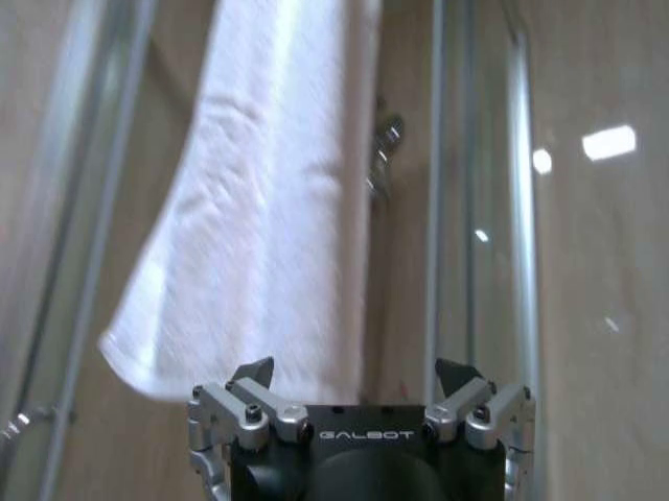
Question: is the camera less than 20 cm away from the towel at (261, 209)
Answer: No.

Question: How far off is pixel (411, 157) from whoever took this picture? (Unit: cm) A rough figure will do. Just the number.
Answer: 105

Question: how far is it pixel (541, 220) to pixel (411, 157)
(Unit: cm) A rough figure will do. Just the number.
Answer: 40

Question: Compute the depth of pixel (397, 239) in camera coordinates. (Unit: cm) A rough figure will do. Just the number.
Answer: 105

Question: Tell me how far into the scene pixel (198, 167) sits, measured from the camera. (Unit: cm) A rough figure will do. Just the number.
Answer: 33

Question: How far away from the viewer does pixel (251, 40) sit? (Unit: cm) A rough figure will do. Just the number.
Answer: 35

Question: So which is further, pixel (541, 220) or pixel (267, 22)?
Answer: pixel (541, 220)

